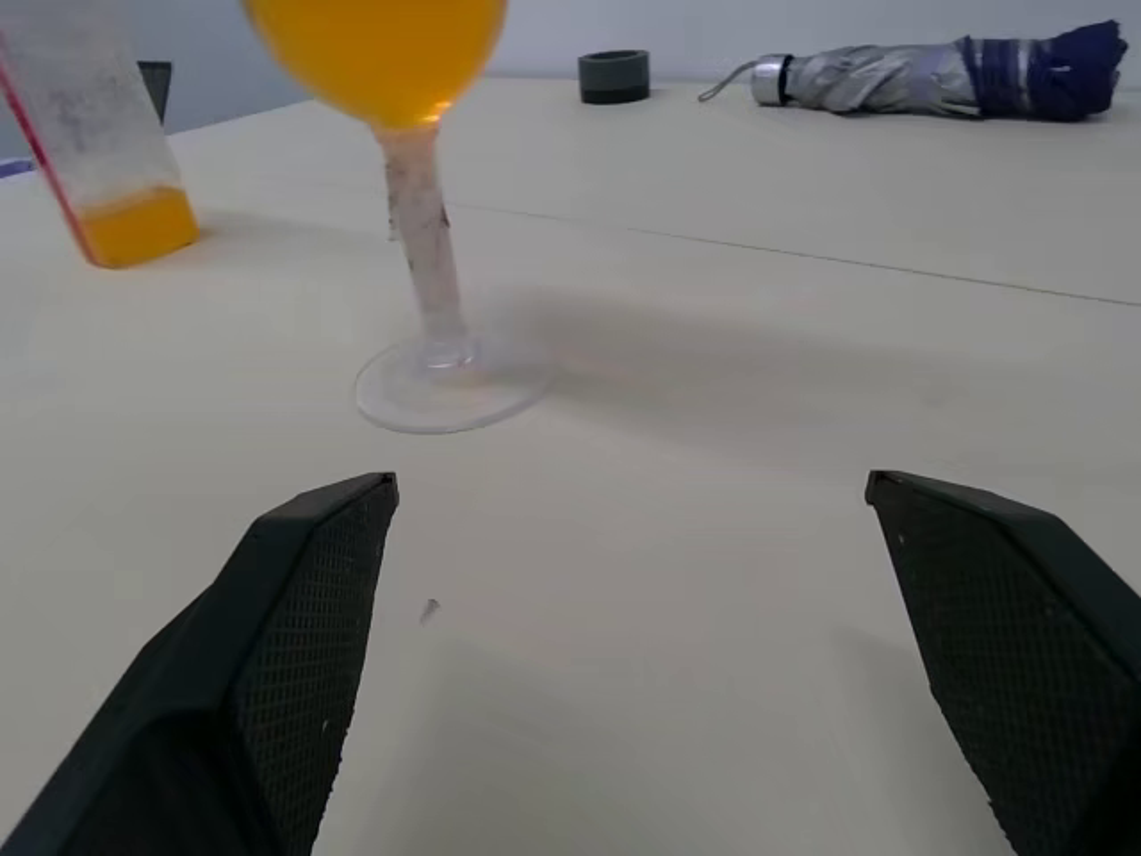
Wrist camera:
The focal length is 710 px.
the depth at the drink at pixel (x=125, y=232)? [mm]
362
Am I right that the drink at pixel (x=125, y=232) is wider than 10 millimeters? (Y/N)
Y.
